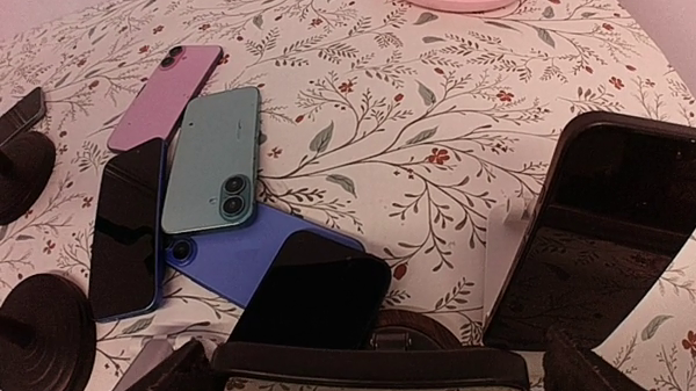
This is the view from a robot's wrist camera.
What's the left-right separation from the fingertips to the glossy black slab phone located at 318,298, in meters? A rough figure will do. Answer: left: 0.03 meters
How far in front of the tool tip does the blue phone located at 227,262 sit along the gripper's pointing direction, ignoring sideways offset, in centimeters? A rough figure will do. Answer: 13 centimeters
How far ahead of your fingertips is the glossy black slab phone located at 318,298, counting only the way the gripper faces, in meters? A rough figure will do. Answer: 0.10 meters
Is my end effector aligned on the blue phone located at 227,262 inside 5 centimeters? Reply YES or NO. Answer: NO
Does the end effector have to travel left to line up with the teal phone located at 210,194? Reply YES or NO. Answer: YES
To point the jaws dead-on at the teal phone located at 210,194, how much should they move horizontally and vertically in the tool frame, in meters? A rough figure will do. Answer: left: 0.11 meters; down: 0.04 meters
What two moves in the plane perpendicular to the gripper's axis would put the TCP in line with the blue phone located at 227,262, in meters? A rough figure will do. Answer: left: 0.09 meters; down: 0.07 meters
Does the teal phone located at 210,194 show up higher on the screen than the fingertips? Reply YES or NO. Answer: YES
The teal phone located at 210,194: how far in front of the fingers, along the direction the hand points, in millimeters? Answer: 164 millimeters
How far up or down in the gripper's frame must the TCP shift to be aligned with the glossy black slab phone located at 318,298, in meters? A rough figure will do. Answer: down: 0.08 meters
